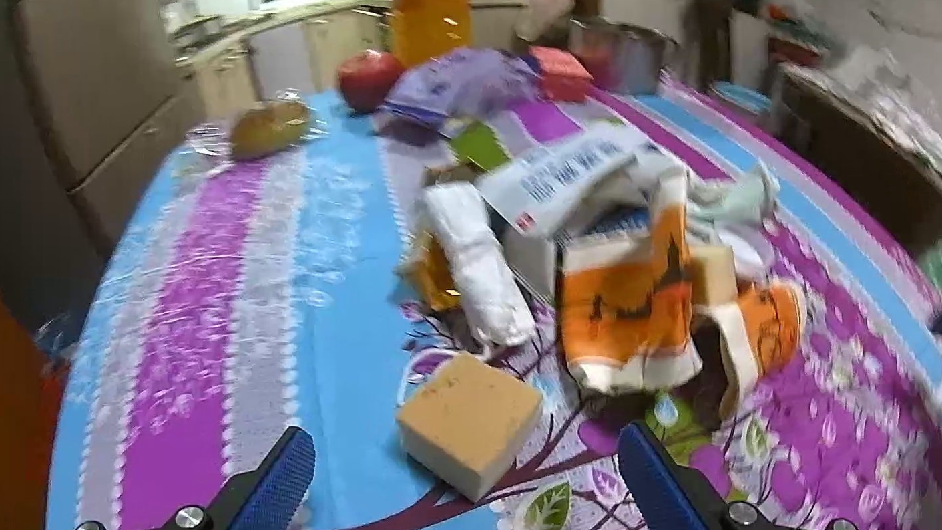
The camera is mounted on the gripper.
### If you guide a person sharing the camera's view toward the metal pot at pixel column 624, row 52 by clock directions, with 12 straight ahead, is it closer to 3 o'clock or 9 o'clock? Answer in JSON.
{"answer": "3 o'clock"}

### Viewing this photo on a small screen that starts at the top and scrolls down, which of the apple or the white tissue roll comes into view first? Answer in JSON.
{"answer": "the apple"}

